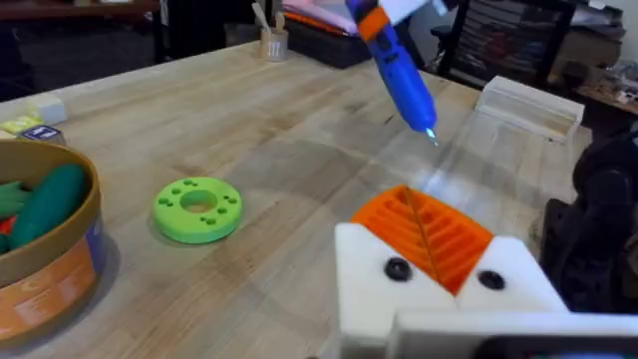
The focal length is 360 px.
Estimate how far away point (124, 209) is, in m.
0.381
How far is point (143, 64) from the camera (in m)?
2.747
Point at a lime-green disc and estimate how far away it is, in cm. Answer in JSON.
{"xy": [197, 204], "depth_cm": 39.7}
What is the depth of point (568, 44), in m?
1.667
